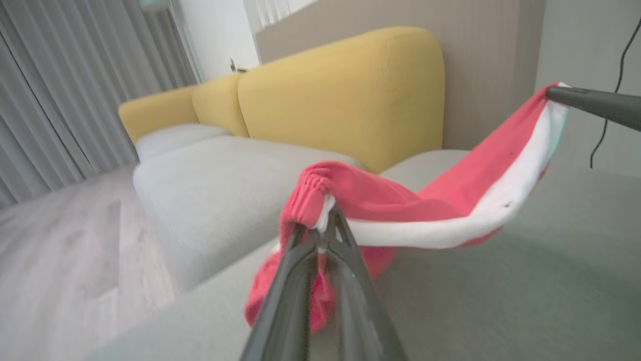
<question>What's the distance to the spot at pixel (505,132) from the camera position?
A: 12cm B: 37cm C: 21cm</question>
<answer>C</answer>
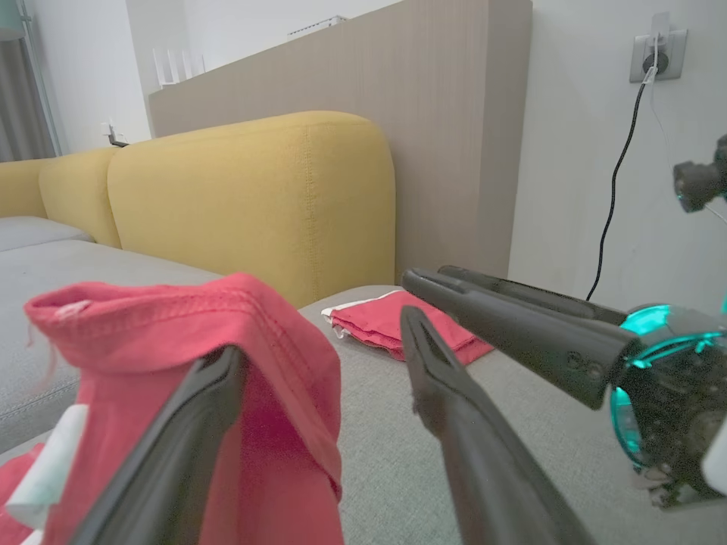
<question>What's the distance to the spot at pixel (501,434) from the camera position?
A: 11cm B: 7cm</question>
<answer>B</answer>
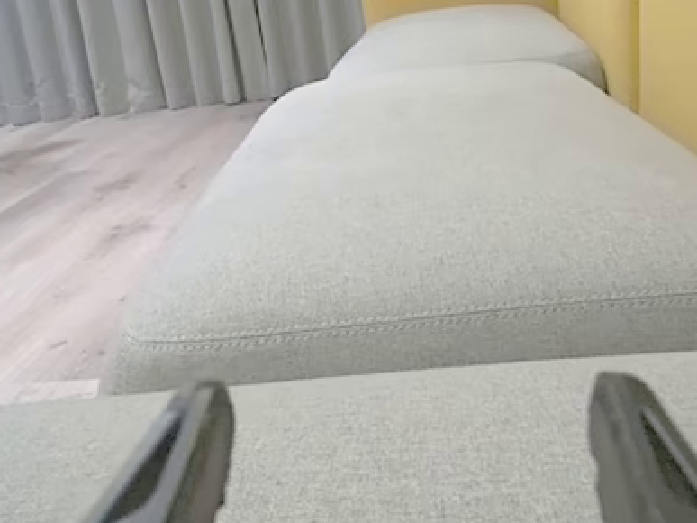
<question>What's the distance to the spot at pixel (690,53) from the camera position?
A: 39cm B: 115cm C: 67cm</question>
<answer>B</answer>
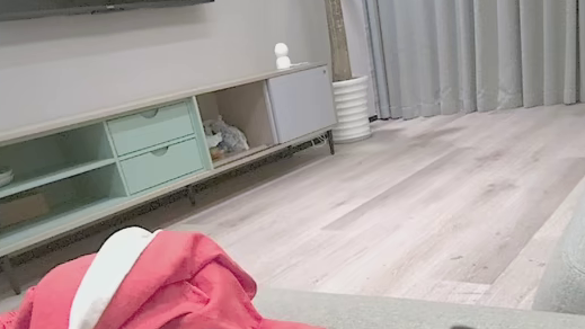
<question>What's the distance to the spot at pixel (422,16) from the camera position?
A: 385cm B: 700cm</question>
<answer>A</answer>
